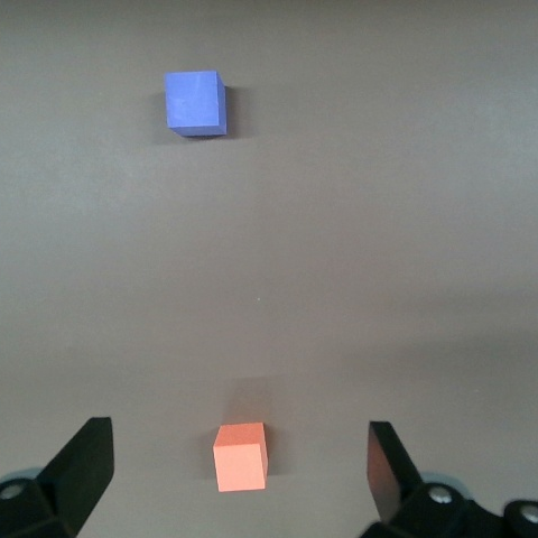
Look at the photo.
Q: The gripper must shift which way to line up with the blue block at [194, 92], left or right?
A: left
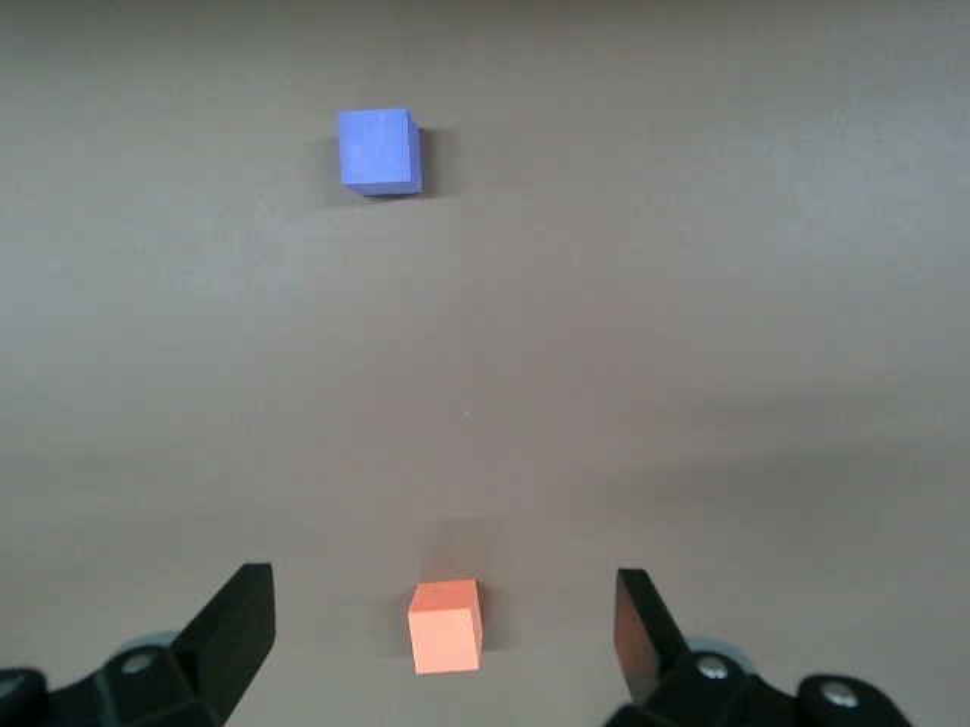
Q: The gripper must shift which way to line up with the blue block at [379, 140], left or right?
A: left
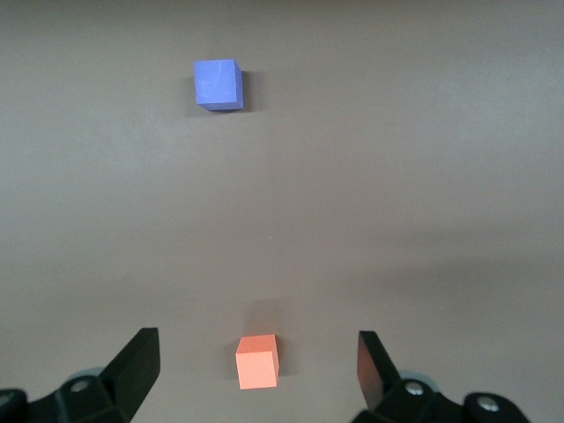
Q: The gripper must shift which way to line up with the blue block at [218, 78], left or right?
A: left
